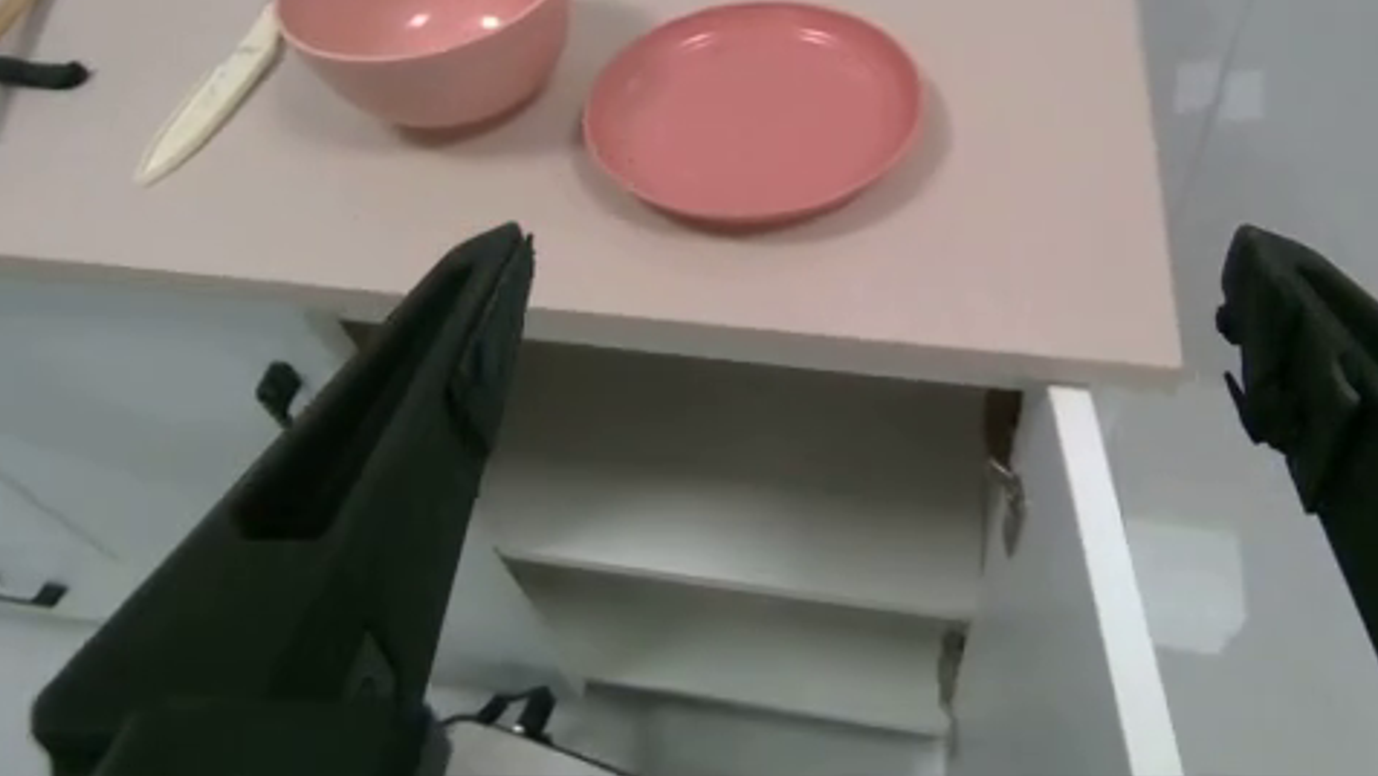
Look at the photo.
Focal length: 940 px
Operator: If this photo were rotated a quarter turn anticlockwise, which part would the pink bowl located at (424, 7) end up in, top or bottom?
Robot: bottom
Operator: Panning which way, left or right, would carry the pink bowl located at (424, 7) out of view before it ever reaches the centre?
Robot: right
